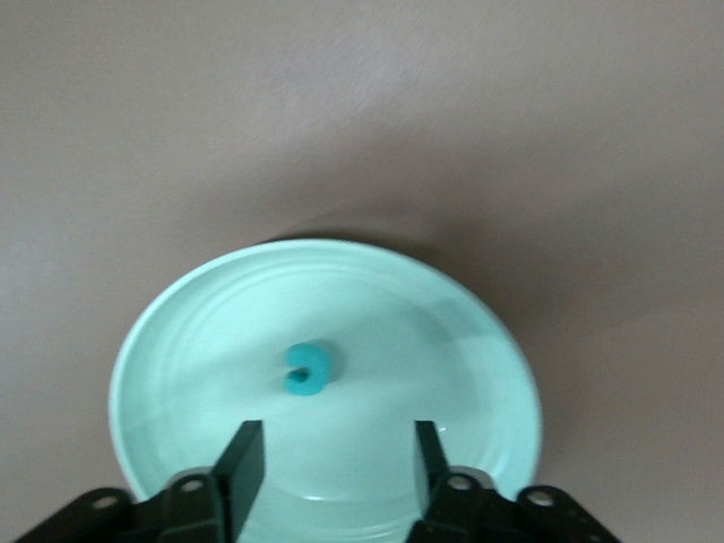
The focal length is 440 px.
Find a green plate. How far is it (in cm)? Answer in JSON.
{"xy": [453, 339], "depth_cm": 19.7}
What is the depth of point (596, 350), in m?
0.208
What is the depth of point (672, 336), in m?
0.205
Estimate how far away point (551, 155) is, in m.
0.181
